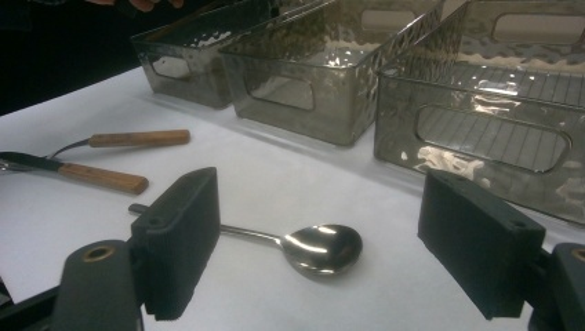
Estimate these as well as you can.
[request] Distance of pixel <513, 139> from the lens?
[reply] 21.3 centimeters.
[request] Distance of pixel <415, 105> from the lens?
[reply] 20.8 centimeters.
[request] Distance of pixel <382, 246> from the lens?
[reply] 19.2 centimeters.
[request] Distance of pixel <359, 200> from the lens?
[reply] 22.6 centimeters.
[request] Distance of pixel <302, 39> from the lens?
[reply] 43.8 centimeters.
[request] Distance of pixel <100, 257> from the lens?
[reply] 6.0 centimeters.
